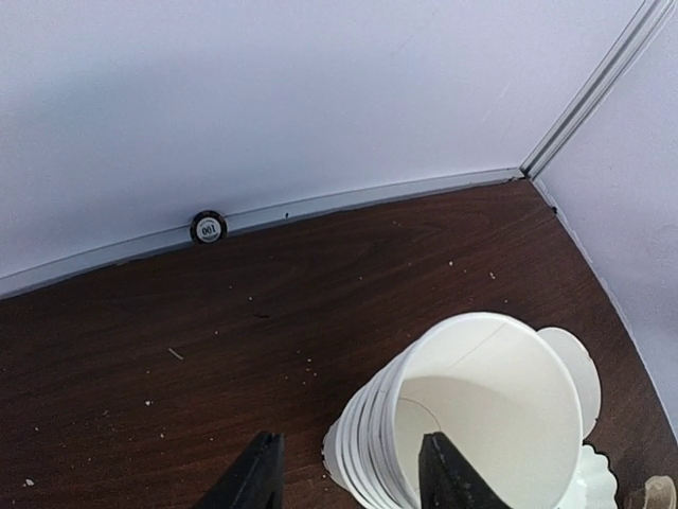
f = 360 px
the surface at (83, 486) distance to camera ... 190 mm
the surface at (657, 293) range from camera ... 429 mm
lens-to-surface at (218, 393) distance ... 266 mm
